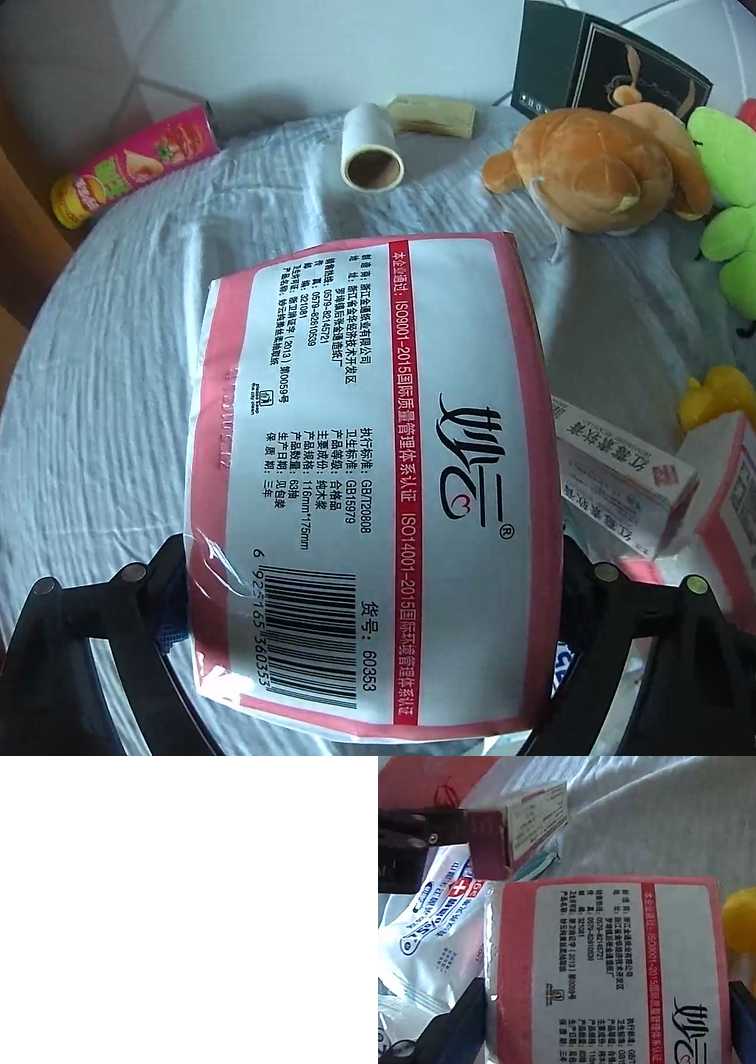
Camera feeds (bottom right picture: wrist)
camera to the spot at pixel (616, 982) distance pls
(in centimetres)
9.8 centimetres
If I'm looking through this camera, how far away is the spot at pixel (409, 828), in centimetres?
11.4 centimetres
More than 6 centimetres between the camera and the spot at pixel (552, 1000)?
yep
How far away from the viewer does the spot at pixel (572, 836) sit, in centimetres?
19.7 centimetres
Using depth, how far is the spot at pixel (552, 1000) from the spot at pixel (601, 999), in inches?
0.6 inches
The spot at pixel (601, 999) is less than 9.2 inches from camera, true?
yep
